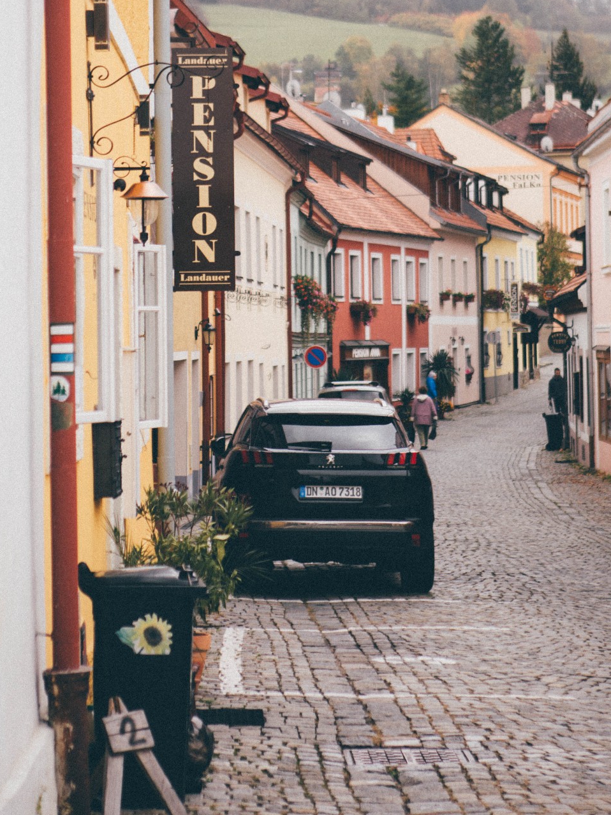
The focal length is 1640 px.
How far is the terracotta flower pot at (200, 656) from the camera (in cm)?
875.8
